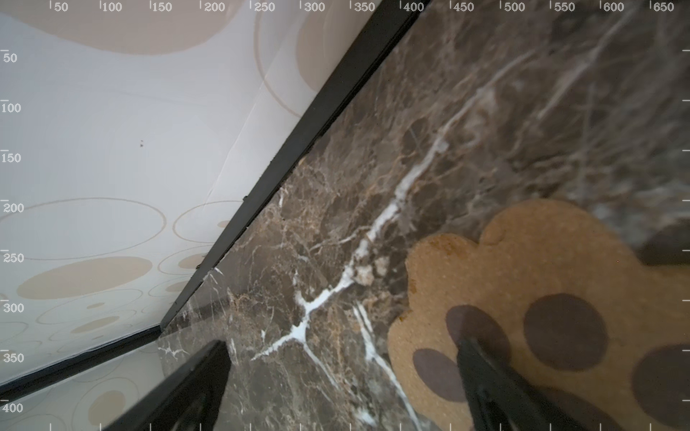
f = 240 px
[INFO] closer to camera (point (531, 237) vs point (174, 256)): point (531, 237)
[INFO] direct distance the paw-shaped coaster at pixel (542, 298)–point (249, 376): 272 millimetres
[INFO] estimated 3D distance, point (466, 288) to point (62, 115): 206 millimetres
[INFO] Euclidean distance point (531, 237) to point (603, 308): 25 millimetres
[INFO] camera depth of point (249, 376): 252 millimetres
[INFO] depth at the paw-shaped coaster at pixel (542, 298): 81 millimetres
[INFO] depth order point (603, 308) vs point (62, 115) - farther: point (62, 115)
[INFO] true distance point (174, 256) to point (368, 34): 333 millimetres
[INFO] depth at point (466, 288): 97 millimetres
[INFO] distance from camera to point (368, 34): 134 millimetres
